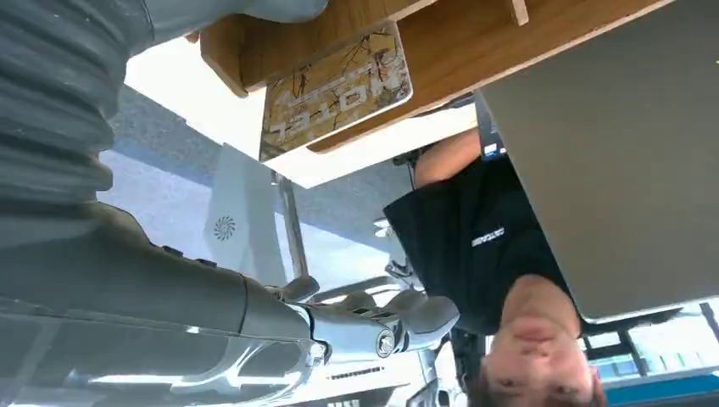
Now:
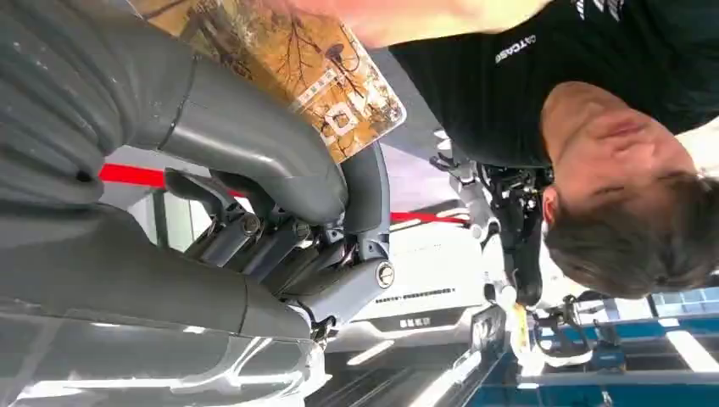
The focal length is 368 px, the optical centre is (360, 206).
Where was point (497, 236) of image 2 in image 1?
[448, 342]
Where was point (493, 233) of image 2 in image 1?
[445, 340]
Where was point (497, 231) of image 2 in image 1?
[448, 337]
